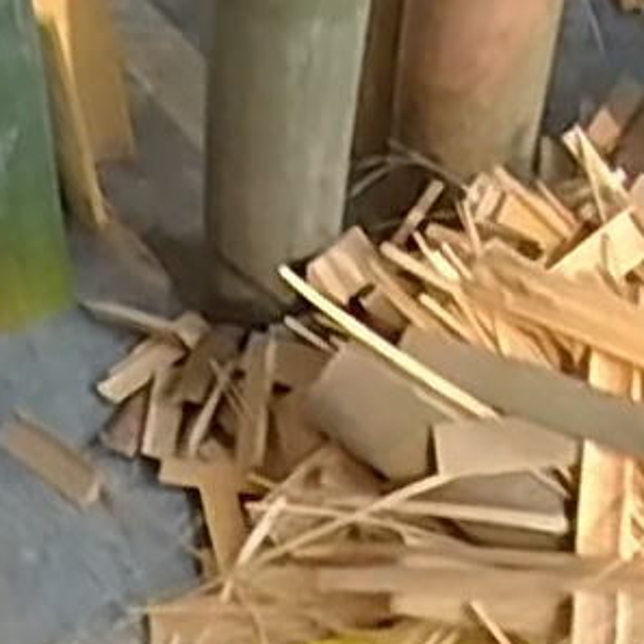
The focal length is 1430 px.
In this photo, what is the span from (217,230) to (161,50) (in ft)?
1.085

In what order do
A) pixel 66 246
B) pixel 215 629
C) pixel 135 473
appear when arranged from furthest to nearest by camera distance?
pixel 66 246 → pixel 135 473 → pixel 215 629

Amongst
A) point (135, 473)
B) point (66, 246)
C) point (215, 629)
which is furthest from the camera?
point (66, 246)

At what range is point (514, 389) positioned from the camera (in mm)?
767

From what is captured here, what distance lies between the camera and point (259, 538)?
766 millimetres

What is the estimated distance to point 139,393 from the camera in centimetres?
85.7

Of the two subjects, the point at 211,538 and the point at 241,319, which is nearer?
the point at 211,538

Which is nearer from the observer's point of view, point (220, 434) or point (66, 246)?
point (220, 434)

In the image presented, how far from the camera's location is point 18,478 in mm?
812

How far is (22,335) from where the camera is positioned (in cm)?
89.8

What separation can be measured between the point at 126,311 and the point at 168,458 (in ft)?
0.413

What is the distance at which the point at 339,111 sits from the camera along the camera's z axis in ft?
2.585

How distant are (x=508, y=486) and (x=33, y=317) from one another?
1.115 feet

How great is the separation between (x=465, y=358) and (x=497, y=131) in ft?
0.562

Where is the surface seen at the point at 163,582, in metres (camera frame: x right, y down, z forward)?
(-0.083, 0.137, 0.755)

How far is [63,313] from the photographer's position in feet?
2.986

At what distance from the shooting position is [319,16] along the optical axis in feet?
2.413

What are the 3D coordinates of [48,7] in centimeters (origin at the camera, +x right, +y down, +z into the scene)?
(-17.4, -20.0, 92.9)

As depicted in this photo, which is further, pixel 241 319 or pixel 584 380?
pixel 241 319

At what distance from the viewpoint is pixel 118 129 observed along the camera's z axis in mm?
1016

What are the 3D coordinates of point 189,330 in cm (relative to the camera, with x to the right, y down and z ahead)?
(-8.1, 0.6, 88.7)

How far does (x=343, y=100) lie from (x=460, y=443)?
7.78 inches

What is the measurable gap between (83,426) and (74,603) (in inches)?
5.04
